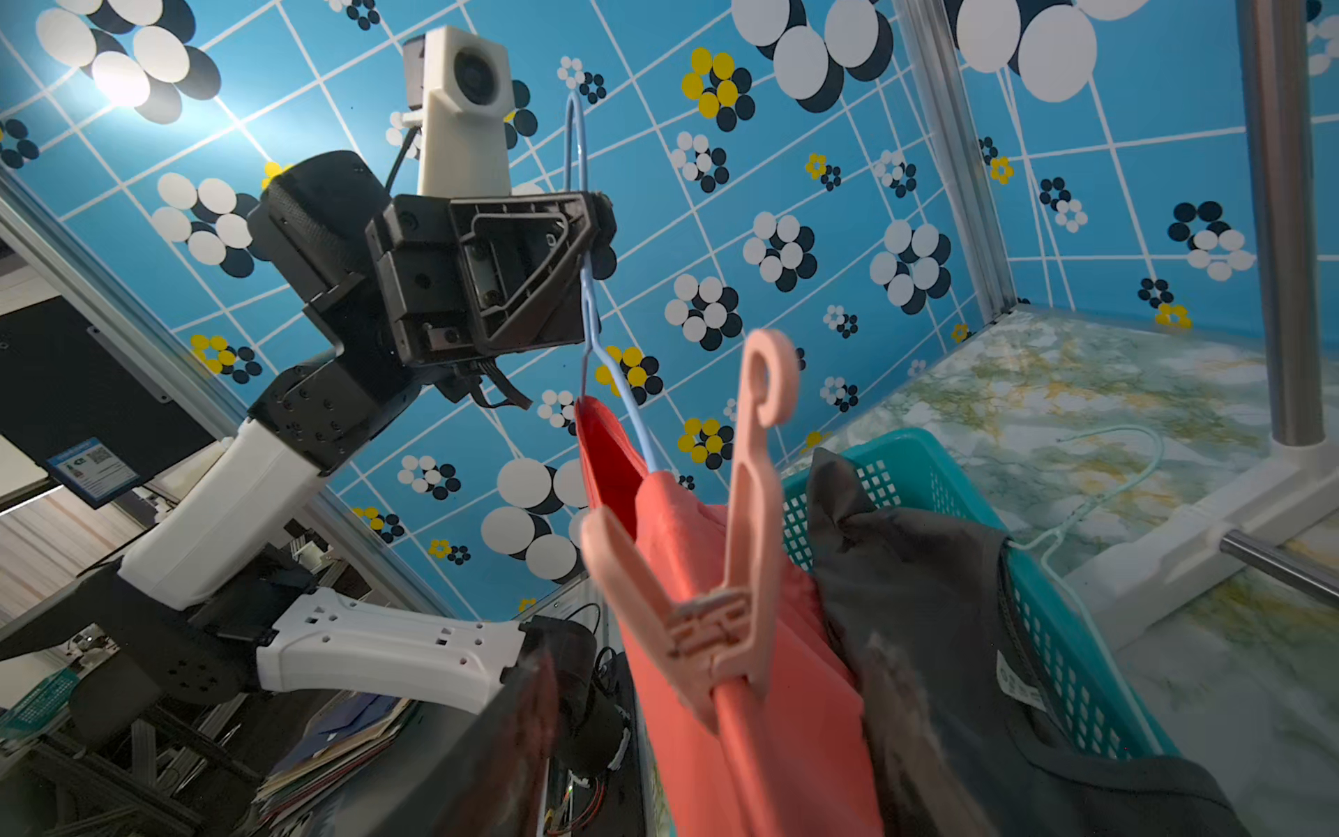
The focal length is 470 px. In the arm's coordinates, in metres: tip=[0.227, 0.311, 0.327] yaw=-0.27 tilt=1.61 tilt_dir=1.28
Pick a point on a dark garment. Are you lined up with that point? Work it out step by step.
Dark garment: pixel (941, 579)
Where the gripper would land if it went straight down: below the image
Offset right in the image ~ 0.085 m
Offset up in the image ~ 0.210 m
Image right, in the arm's axes = (cos(yaw), sin(yaw)) = (cos(-0.27), sin(-0.27)) = (0.964, -0.267)
Image up, in the arm's axes = (-sin(yaw), cos(yaw)) = (0.267, 0.964)
Move = offset right * image right + offset up * image up = 0.085 * (0.964, -0.267) + 0.210 * (0.267, 0.964) = (0.138, 0.180) m
Target = tip + move = (0.227, 0.311) + (0.138, 0.180) = (0.365, 0.491) m
Distance to move = sqrt(0.138**2 + 0.180**2) = 0.227 m
Lined up (within 0.02 m)? 0.227 >= 0.02, so no
